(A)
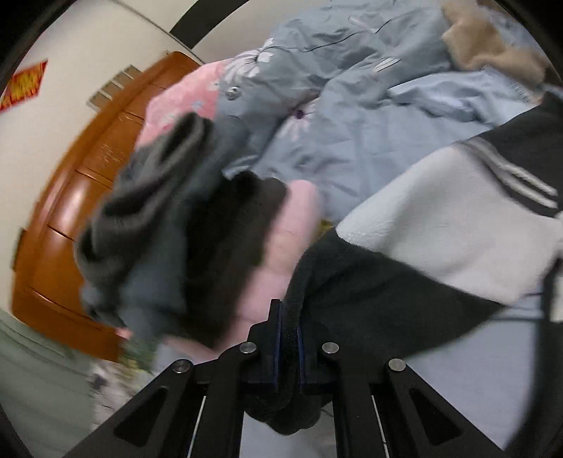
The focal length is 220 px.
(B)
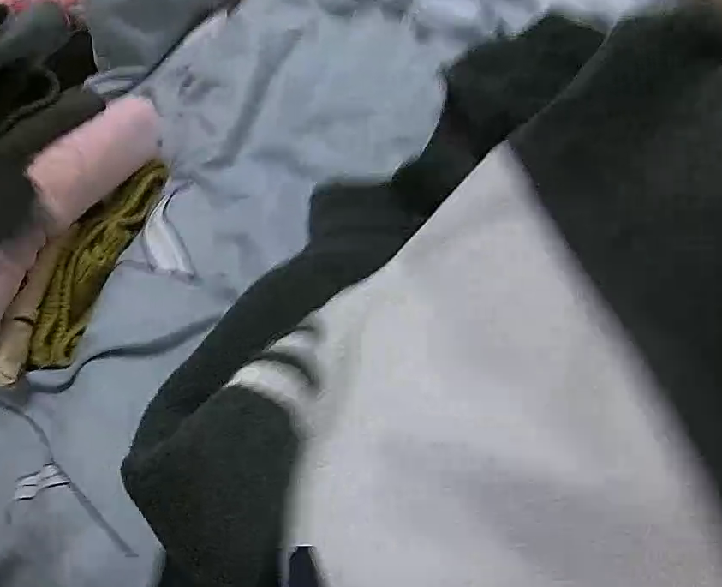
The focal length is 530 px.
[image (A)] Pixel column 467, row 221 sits 12.4 centimeters from the camera.
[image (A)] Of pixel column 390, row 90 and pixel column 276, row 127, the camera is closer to pixel column 390, row 90.
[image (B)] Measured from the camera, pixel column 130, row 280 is 33.1 centimeters away.
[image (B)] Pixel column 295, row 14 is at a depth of 46.4 centimeters.
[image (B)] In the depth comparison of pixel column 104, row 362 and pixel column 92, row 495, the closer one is pixel column 92, row 495.
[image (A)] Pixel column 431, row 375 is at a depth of 13.3 centimeters.
